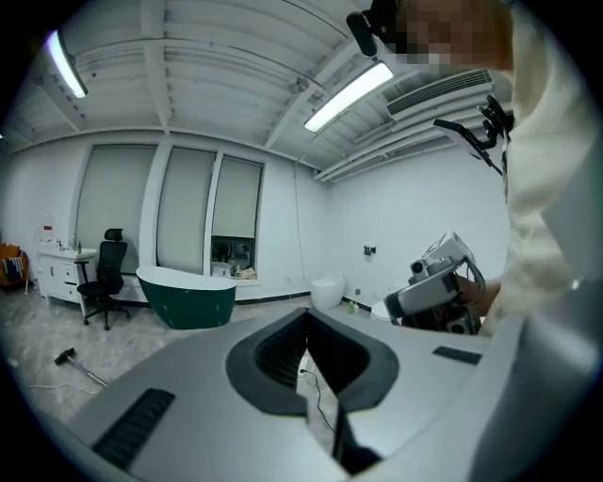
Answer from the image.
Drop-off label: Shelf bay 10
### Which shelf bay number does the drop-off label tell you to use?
The label says to use shelf bay 10.

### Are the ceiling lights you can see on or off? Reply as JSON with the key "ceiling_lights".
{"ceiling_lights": "on"}

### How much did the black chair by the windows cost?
Can't tell from the photo

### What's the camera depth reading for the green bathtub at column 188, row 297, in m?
around 1.22 metres

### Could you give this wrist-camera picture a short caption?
White room with bathroom fixtures

